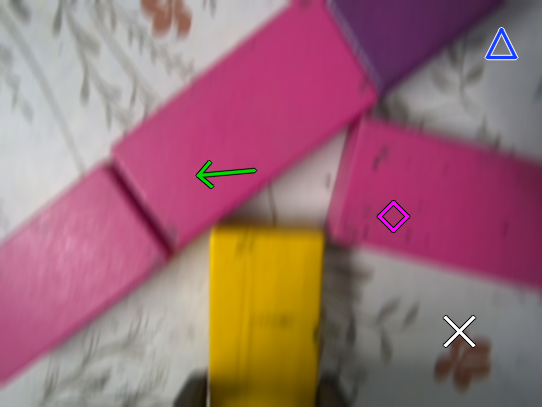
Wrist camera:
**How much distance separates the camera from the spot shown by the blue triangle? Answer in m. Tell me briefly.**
0.090 m or so.

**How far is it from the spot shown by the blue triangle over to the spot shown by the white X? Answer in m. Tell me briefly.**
About 0.076 m, straight-line.

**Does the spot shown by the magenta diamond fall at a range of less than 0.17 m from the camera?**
yes

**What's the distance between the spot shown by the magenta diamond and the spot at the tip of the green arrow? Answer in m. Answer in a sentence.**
It's about 0.049 m.

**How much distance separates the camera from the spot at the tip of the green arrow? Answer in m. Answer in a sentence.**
Its depth is about 0.081 m.

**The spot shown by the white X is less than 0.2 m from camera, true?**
yes

